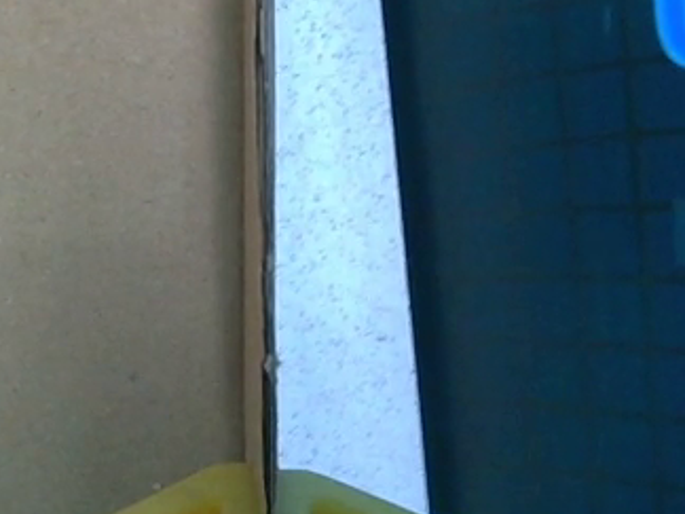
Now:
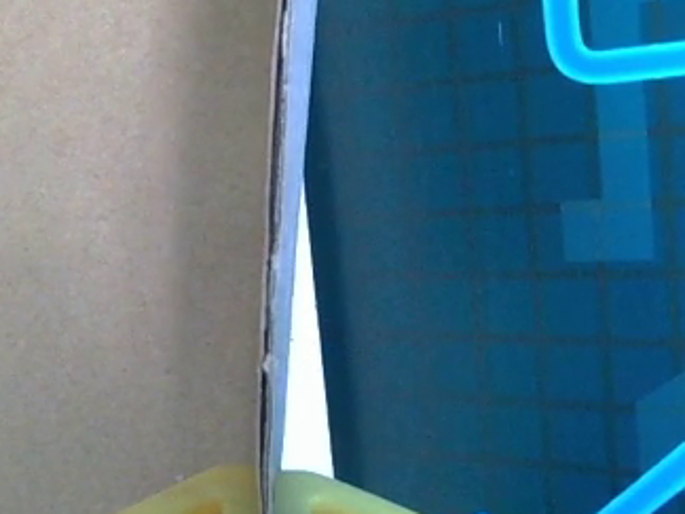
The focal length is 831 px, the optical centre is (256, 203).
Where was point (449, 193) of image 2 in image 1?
[550, 191]
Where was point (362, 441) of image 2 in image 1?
[458, 452]
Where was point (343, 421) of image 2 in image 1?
[436, 430]
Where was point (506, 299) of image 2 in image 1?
[612, 304]
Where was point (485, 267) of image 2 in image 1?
[589, 270]
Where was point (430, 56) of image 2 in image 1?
[530, 47]
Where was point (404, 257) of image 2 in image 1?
[502, 258]
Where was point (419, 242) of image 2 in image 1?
[518, 242]
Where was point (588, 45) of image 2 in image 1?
out of view
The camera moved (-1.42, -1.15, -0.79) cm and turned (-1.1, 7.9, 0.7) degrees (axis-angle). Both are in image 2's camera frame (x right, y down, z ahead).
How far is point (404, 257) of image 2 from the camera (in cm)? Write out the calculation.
Same point in image 1: (502, 258)
Lens distortion: small
Corrected for the turn = (502, 258) rotated by (1.1, -7.9, -0.7) degrees = (382, 238)
Shift in x = 382 - 404 = -22 px
Pixels from centre = 382 - 256 = 126 px
Depth = (focal length * move right - pixels from centre * move ahead) / shift = (831 * (-1.42) - 126 * (-0.79)) / (-22) = (-1180.02 - (-99.54)) / (-22) = -1080.48 / (-22) = 49.1 cm
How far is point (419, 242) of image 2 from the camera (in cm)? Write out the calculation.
Same point in image 1: (518, 242)
Lens distortion: small
Corrected for the turn = (518, 242) rotated by (1.1, -7.9, -0.7) degrees = (397, 223)
Shift in x = 397 - 419 = -22 px
Pixels from centre = 397 - 256 = 141 px
Depth = (focal length * move right - pixels from centre * move ahead) / shift = (831 * (-1.42) - 141 * (-0.79)) / (-22) = (-1180.02 - (-111.39)) / (-22) = -1068.63 / (-22) = 48.6 cm
